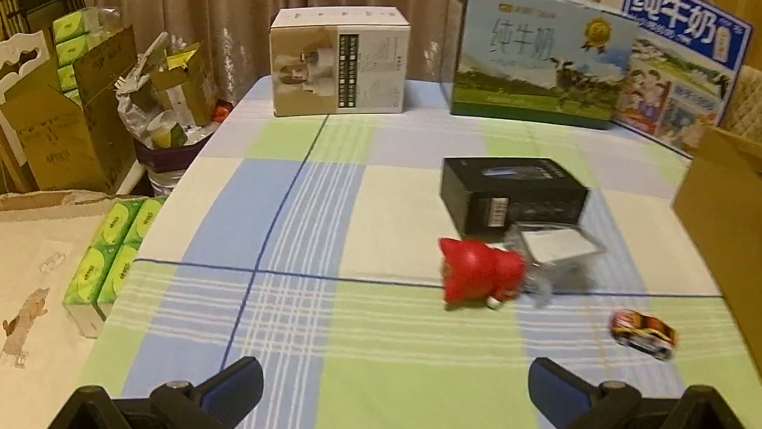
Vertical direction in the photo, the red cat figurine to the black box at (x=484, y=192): up.
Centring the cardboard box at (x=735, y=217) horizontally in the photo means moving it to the left.
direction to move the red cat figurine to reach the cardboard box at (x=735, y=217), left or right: right
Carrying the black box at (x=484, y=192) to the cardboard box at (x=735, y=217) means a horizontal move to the right in the frame.
